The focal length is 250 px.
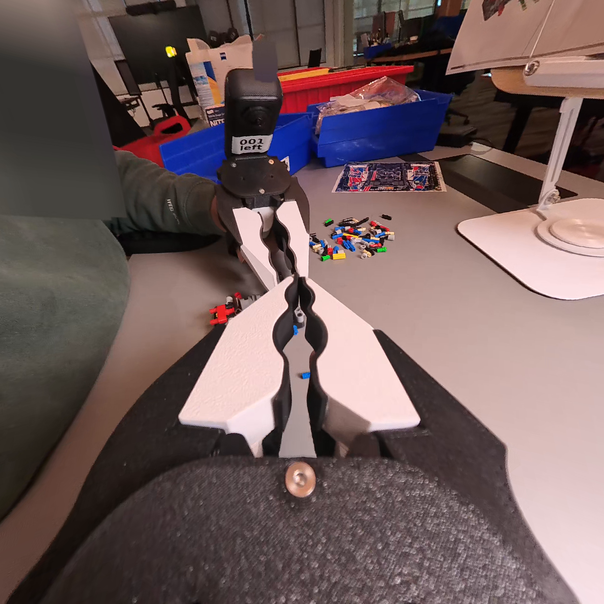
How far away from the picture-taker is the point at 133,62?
15.002ft

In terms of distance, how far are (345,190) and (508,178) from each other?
0.942ft

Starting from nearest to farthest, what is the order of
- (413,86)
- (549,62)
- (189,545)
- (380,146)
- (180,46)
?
(189,545), (549,62), (380,146), (413,86), (180,46)

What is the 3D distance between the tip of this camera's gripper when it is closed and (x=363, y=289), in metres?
0.15

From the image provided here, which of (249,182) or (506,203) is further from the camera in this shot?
(506,203)

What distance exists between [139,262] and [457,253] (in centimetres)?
44.7

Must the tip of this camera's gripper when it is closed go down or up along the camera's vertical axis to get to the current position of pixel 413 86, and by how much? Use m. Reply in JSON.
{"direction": "up", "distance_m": 2.671}

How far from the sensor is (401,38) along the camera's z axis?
3.26m

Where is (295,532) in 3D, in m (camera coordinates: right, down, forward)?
(-0.001, 0.039, 0.043)

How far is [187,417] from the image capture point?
0.06 meters

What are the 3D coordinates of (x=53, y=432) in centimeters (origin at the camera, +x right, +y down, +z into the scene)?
(-19.4, 10.2, 19.8)

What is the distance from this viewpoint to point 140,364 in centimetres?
24.8

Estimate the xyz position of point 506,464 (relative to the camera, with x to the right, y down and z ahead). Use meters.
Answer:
(0.125, 0.100, 0.156)

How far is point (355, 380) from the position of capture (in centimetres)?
7.4

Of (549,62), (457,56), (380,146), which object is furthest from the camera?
(380,146)

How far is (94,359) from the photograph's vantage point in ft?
0.81

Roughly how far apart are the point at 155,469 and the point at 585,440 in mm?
245

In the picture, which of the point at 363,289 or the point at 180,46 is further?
the point at 180,46

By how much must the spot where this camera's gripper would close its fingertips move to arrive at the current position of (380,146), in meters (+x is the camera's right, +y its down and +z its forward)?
(0.181, -0.344, 0.432)

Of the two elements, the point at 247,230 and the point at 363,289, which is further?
the point at 363,289

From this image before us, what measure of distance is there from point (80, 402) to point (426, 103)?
74.4 cm

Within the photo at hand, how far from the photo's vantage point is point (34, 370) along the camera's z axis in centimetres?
19.6

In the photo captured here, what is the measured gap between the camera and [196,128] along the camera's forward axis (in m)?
1.02

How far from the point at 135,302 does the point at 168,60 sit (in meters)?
5.24

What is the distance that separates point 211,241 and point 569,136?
1.547ft

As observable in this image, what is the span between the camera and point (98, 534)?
0.04 m

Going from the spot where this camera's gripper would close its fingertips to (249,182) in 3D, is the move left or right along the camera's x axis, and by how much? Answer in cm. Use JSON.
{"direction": "left", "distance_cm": 5.4}
